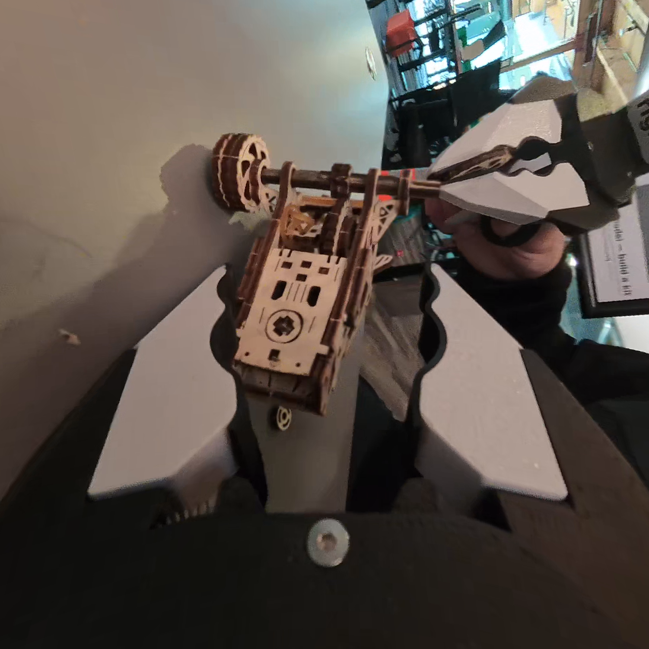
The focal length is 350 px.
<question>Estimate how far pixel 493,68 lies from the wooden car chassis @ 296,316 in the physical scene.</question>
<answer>Around 274.0cm</answer>
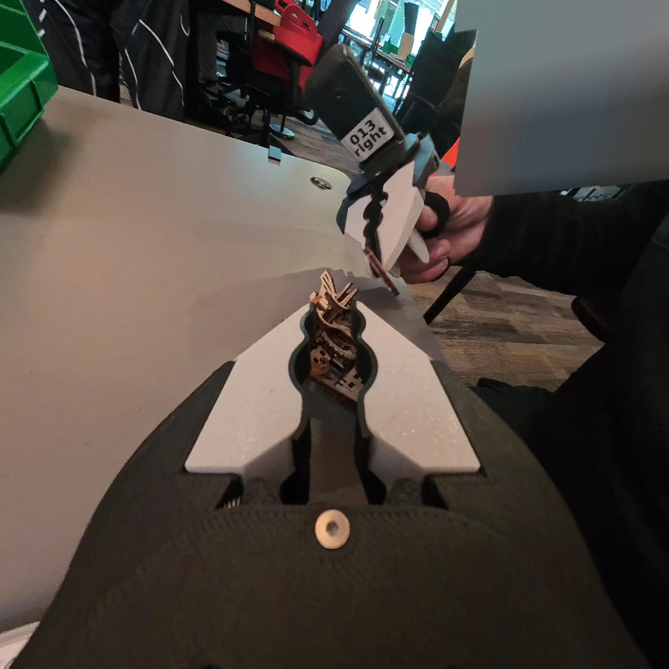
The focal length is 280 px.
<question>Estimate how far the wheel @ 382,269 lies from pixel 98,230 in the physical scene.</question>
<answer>Around 23.3cm</answer>
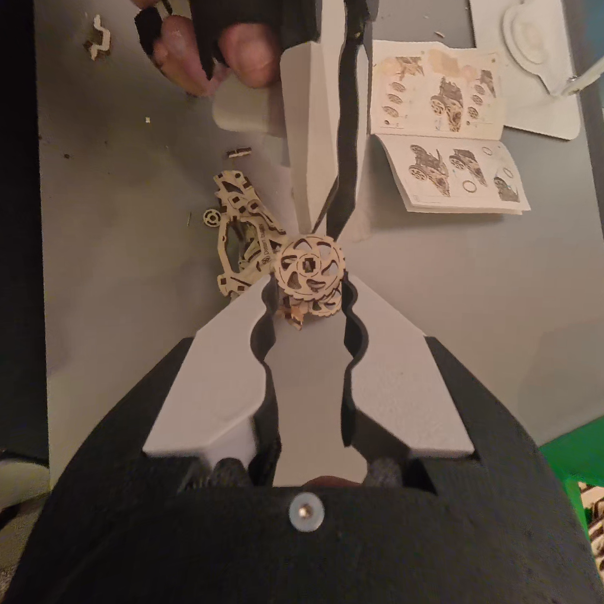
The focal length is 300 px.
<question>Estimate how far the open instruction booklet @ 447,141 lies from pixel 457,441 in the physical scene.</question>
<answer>Around 31.2cm</answer>
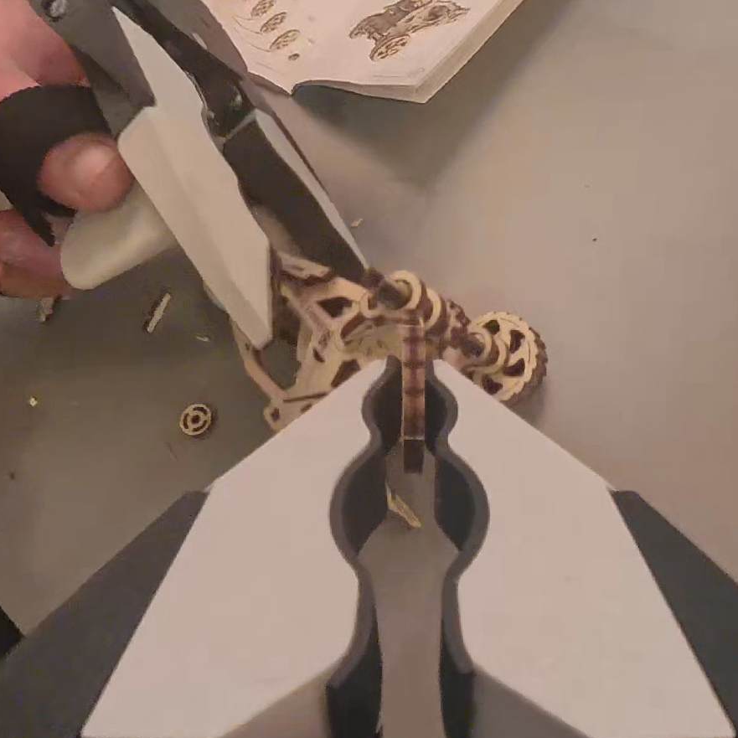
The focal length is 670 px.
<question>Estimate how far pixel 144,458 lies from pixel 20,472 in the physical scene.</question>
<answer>Around 5.4cm</answer>
